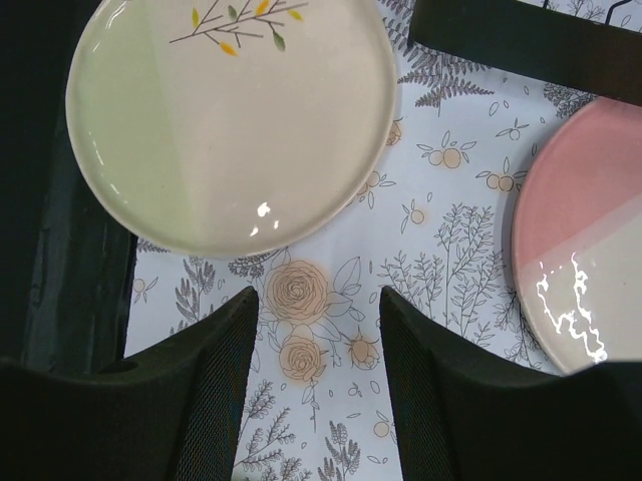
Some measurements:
### I need to know which of the spot at (417,316) and the spot at (32,300) is farther from the camera. Answer in a sentence.
It's the spot at (32,300).

### Which one is deeper in the image, the spot at (546,342) or the spot at (248,70)? Answer in a sentence.
The spot at (248,70), it's more distant.

### How far away does the spot at (449,303) sit from the point where this was shot? Tell me briefly.
About 24.1 cm.

